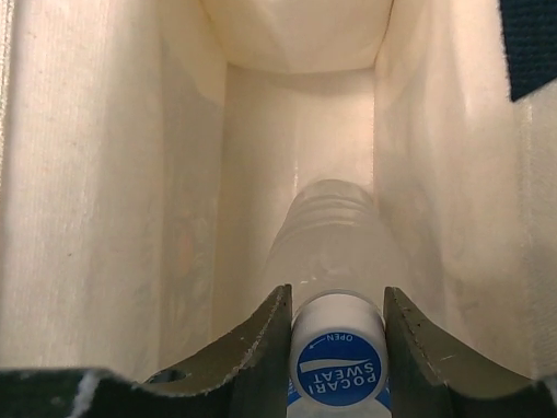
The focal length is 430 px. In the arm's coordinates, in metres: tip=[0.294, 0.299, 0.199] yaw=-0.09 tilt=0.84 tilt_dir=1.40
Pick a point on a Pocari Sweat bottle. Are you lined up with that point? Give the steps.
Pocari Sweat bottle: pixel (341, 372)
Where the gripper would land if it went straight down: (339, 295)
Gap right in the picture ≈ -0.001 m
Gap up in the picture ≈ -0.020 m
Picture right, in the arm's axes = (cos(yaw), sin(yaw)) = (cos(-0.09), sin(-0.09)) = (0.996, -0.090)
Picture up, in the arm's axes = (-sin(yaw), cos(yaw)) = (0.090, 0.996)
Move = gap right × picture right + gap up × picture up = -0.001 × (0.996, -0.090) + (-0.020) × (0.090, 0.996) = (-0.003, -0.020) m
Target = tip + move = (0.294, 0.299) + (-0.003, -0.020) = (0.291, 0.279) m
Distance to move = √((-0.003)² + (-0.020)²) = 0.02022 m
Lined up (within 0.02 m)? 0.02022 ≥ 0.02, so no
